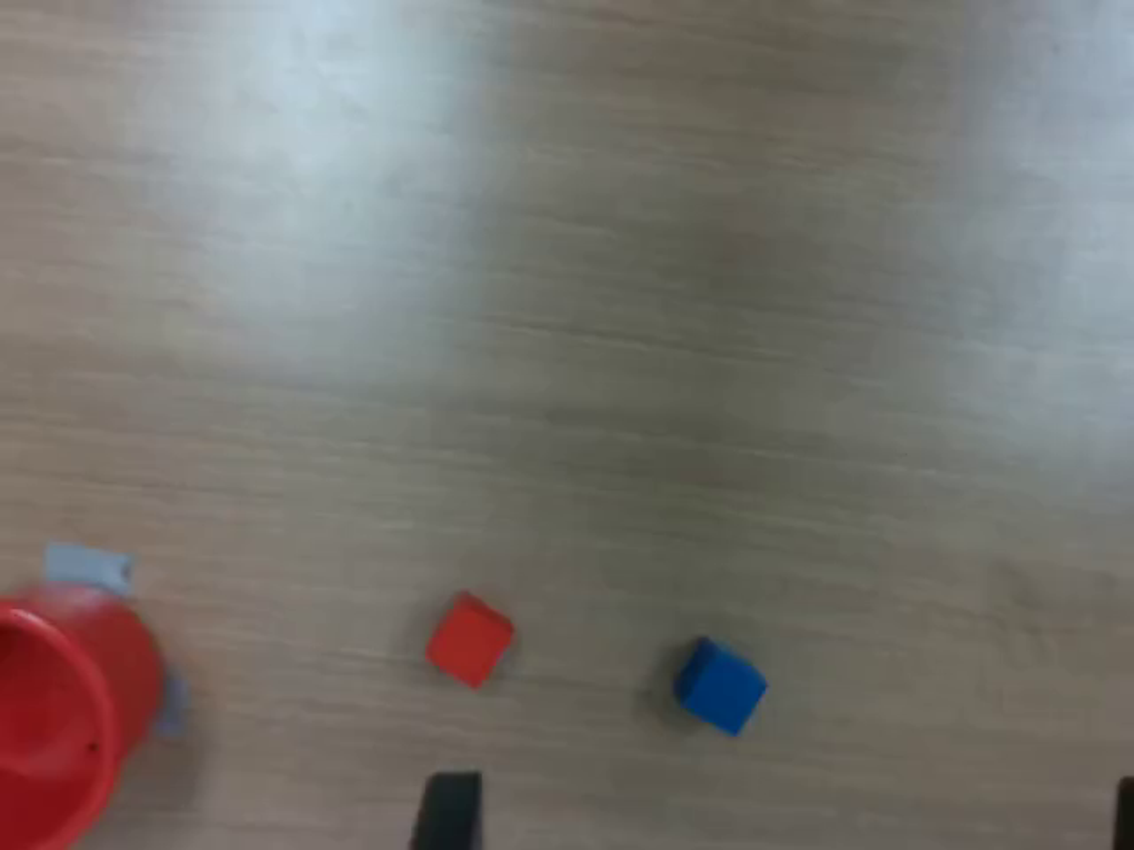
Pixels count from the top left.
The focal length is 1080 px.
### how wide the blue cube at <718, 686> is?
Approximately 3.0 centimeters.

